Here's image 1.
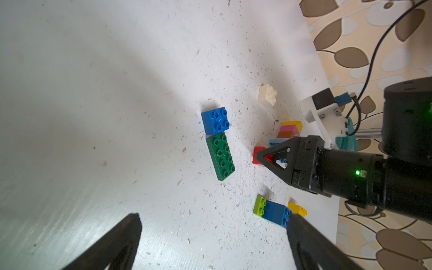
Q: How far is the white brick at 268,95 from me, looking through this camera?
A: 29.8 centimetres
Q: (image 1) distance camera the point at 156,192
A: 17.3 centimetres
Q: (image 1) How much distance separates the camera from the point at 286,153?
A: 25.5 centimetres
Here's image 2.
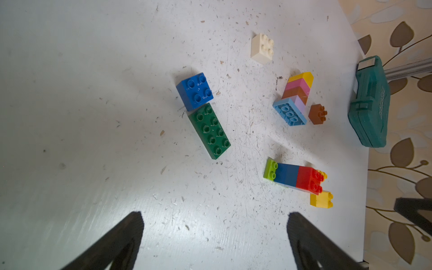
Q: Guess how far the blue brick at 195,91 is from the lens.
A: 17.3 centimetres
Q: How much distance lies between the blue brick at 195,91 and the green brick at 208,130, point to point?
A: 4.7 centimetres
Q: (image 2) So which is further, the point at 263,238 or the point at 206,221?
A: The point at 263,238
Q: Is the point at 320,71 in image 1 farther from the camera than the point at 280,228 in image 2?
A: Yes
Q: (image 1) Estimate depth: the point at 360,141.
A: 79.2 centimetres
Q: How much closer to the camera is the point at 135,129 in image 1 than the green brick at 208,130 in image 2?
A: 2.5 centimetres
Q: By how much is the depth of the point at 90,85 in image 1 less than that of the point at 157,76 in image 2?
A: 2.9 centimetres
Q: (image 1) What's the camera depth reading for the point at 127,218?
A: 8.5 centimetres
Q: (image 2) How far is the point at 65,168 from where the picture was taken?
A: 12.7 centimetres
